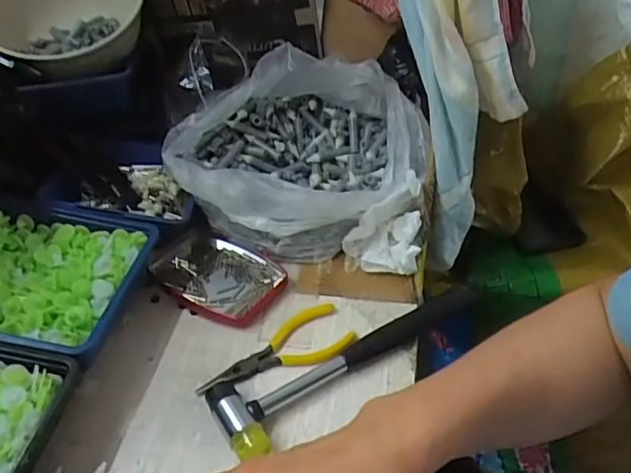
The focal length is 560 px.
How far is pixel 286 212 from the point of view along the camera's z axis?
489 mm

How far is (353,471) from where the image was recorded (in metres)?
0.227

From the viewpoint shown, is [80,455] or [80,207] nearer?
[80,455]

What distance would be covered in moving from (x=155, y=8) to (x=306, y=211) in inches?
13.16

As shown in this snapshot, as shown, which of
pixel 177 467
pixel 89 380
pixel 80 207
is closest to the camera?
pixel 177 467

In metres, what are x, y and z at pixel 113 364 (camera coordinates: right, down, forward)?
(-0.164, 0.104, 0.452)

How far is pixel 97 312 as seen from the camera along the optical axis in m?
0.430

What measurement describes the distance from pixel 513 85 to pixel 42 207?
429 millimetres

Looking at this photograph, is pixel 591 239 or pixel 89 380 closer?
pixel 89 380

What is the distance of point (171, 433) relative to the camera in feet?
1.323

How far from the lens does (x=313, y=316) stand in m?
0.472

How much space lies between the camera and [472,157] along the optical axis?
19.76 inches

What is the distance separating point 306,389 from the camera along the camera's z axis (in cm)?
41.0

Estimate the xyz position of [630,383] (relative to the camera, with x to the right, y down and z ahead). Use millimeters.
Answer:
(194, 91, 343)

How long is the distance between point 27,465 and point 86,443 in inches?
2.77

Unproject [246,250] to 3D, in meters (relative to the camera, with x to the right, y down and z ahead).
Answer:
(-0.065, 0.013, 0.532)

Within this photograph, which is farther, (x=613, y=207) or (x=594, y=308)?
(x=613, y=207)

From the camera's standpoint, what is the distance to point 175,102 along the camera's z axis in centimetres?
60.2

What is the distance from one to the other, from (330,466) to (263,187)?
0.307 meters

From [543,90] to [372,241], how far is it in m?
0.397

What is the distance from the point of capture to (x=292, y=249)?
1.693 ft

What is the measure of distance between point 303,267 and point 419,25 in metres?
0.241

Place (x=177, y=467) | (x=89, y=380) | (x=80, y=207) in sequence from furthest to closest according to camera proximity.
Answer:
(x=80, y=207) > (x=89, y=380) > (x=177, y=467)
